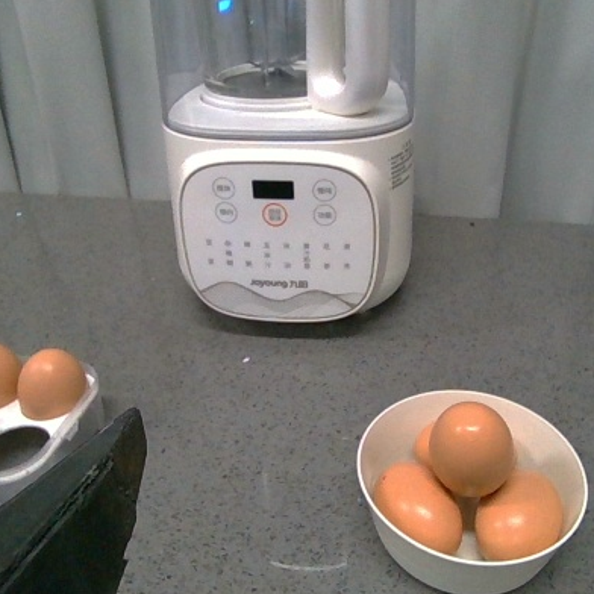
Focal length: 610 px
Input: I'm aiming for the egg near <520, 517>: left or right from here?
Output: right
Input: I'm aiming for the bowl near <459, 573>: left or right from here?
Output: right
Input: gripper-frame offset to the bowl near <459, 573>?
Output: right 0.053 m, down 0.193 m, forward 0.106 m
